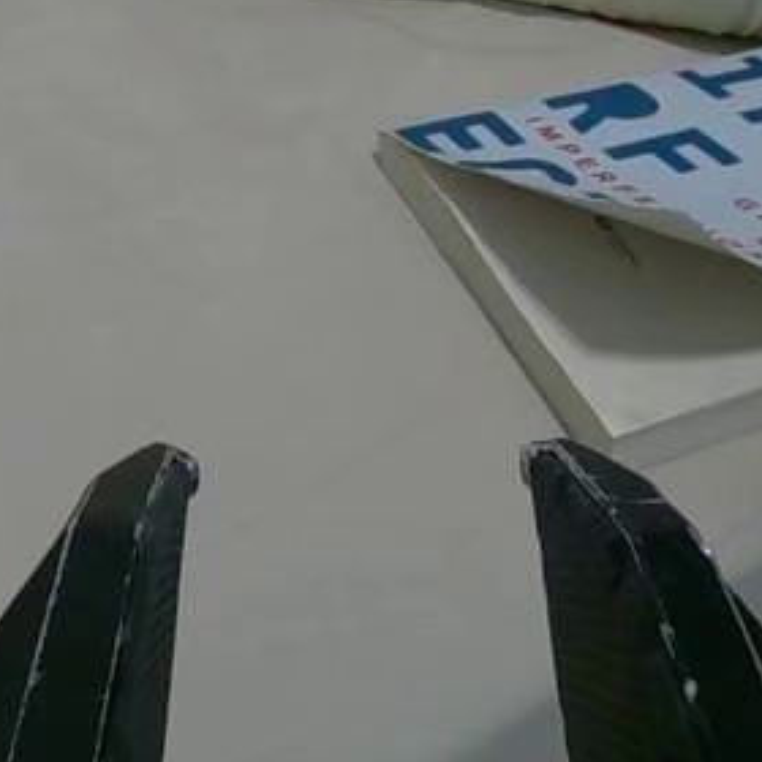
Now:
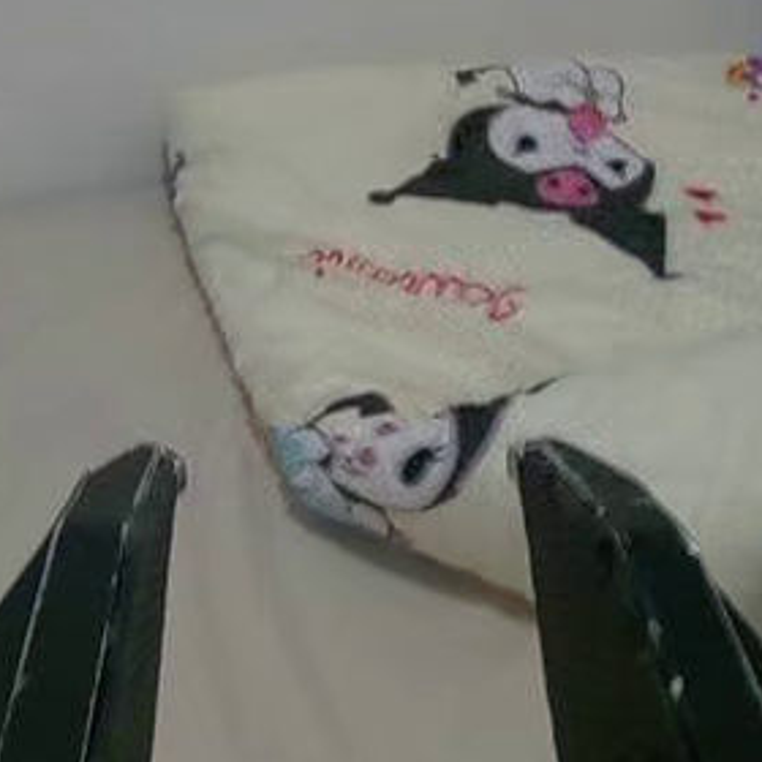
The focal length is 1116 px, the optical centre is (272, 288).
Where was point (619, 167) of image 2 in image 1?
out of view
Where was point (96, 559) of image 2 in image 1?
on the gripper
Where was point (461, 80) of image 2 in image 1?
out of view
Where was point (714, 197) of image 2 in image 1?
out of view
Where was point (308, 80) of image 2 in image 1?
out of view
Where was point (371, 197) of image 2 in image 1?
out of view
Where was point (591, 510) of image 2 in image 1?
on the gripper
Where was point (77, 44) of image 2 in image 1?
out of view
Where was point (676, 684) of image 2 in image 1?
on the gripper
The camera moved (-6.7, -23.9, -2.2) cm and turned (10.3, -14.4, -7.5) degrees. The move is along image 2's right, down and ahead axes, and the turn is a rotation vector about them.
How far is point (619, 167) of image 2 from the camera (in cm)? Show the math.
Same point in image 1: out of view, so can't triangulate
Depth by eye ≈ 81.4 cm
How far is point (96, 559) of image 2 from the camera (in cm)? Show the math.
Same point in image 1: it moves with the camera, so can't triangulate
Depth by eye ≈ 8.6 cm
